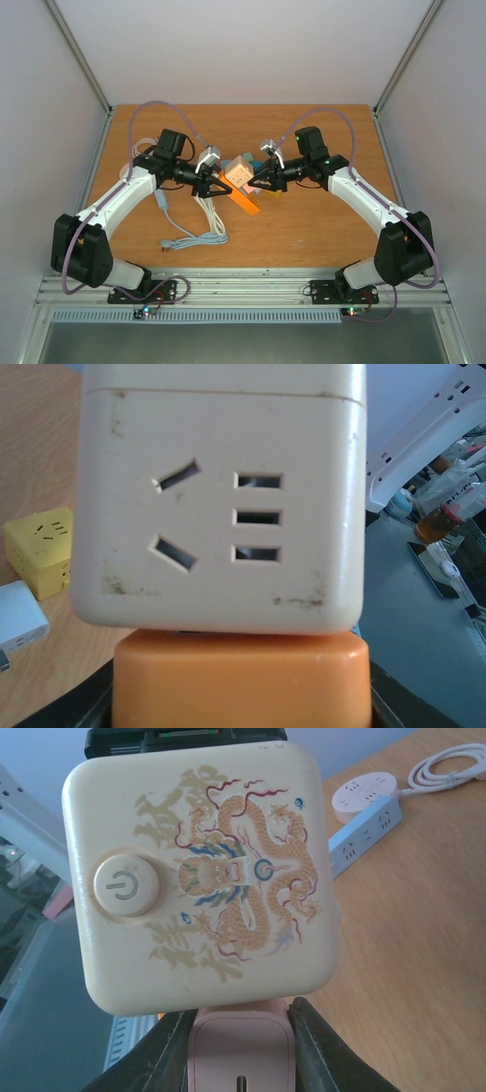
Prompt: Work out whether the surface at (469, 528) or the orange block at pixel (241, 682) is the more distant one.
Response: surface at (469, 528)

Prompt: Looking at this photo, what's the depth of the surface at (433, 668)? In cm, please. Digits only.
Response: 51.3

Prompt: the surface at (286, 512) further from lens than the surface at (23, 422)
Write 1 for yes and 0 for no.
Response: 0

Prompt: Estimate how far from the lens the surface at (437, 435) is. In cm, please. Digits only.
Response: 36.6

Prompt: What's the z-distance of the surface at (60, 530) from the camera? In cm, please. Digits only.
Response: 28.5

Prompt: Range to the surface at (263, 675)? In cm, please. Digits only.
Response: 5.6

